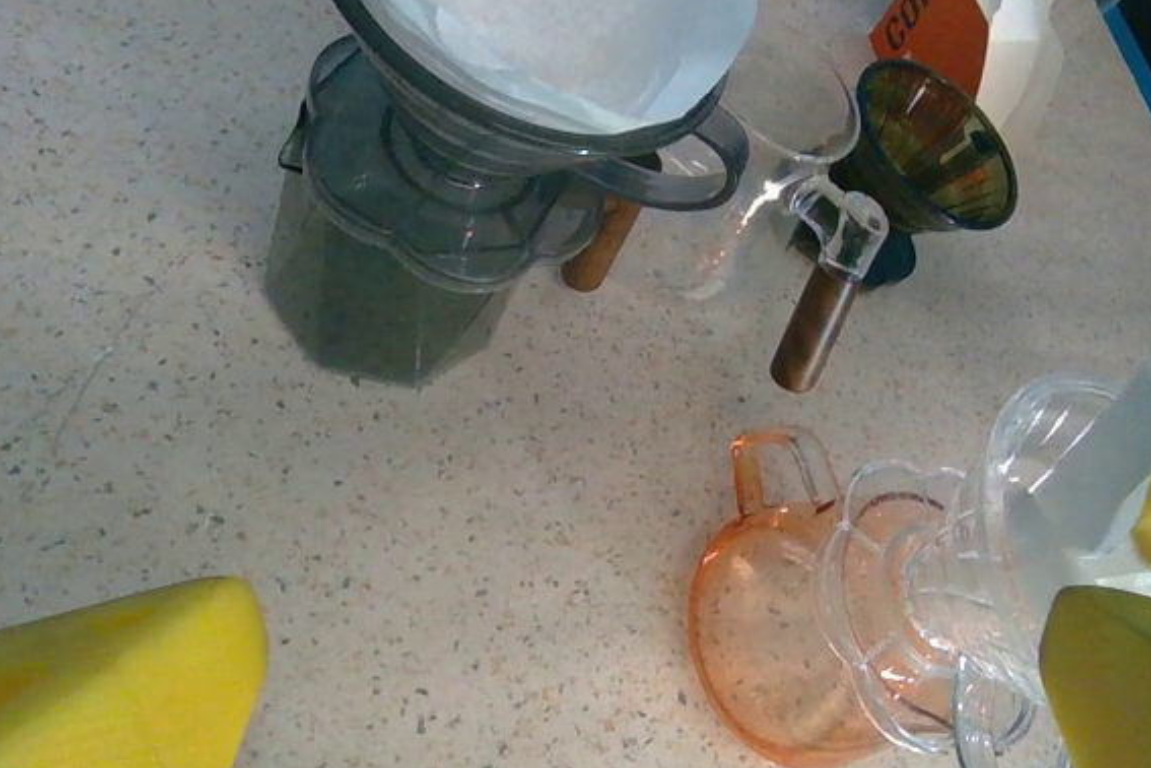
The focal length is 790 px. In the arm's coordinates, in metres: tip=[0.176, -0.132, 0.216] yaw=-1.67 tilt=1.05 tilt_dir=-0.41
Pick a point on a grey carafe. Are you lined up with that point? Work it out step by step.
Grey carafe: pixel (392, 317)
Where the gripper would land if lowered straight down: (353, 710)
Gap right in the image: about -0.017 m (as if seen from straight overhead; perspective puts the point's pixel right of the landing spot)
Gap up in the image: about 0.113 m
Image right, in the arm's axes = (cos(yaw), sin(yaw)) = (cos(-1.67), sin(-1.67)) = (-0.099, -0.995)
Image up, in the arm's axes = (-sin(yaw), cos(yaw)) = (0.995, -0.099)
Move = gap right * image right + gap up * image up = -0.017 * (-0.099, -0.995) + 0.113 * (0.995, -0.099) = (0.114, 0.006) m
New position = tip + move = (0.176, -0.132) + (0.114, 0.006) = (0.290, -0.126) m
Length of the move = sqrt(0.114^2 + 0.006^2) = 0.114 m
Lined up (within 0.02 m)? 0.114 >= 0.02, so no
